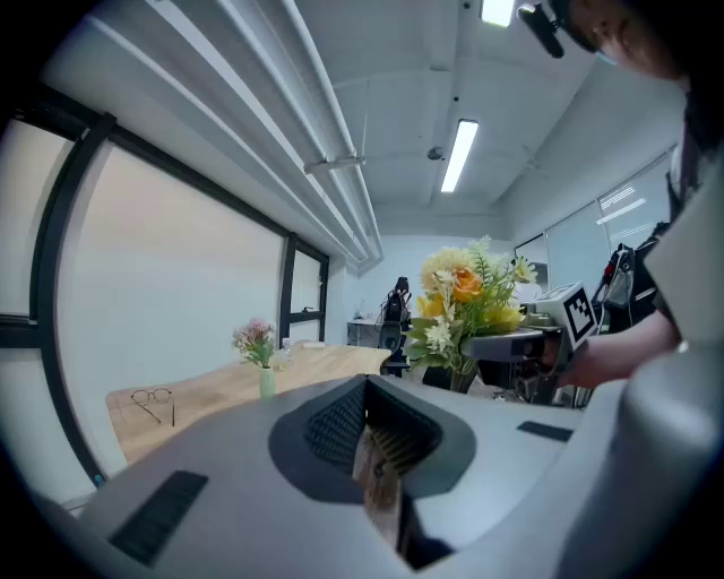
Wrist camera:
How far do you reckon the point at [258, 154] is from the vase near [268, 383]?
Approx. 1.300 meters
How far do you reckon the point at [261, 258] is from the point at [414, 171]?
Approx. 2.882 meters
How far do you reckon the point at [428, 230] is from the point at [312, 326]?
Approx. 3.022 meters
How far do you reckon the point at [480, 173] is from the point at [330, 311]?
Approx. 3.557 meters
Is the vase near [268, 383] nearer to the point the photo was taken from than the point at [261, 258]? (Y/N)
Y
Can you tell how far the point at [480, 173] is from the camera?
Approx. 2.368 meters
